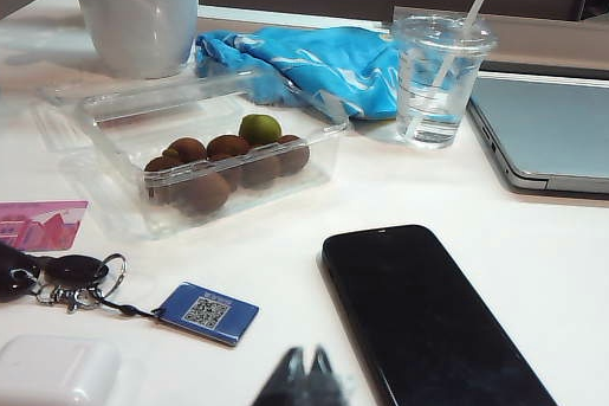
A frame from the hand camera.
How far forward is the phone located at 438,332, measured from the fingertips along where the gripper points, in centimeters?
14.9 cm
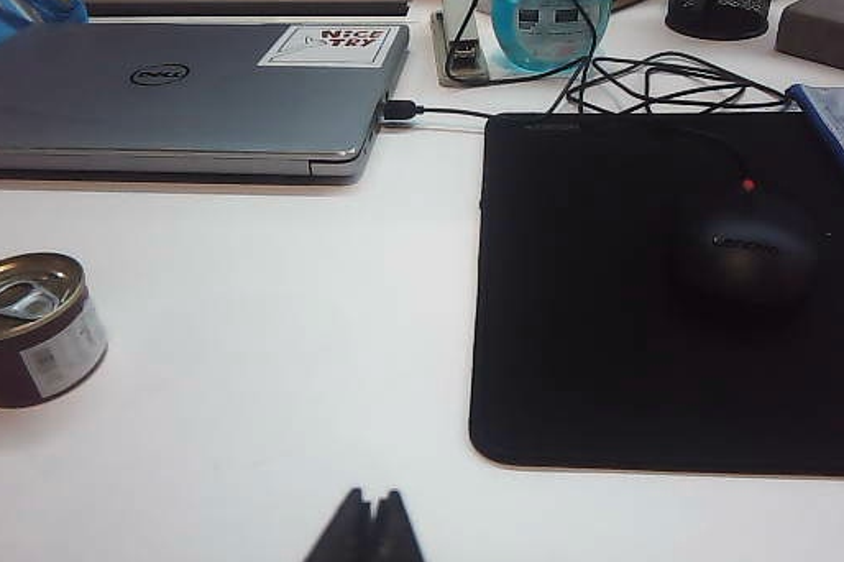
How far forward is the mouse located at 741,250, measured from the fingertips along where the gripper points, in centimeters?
20.7 cm
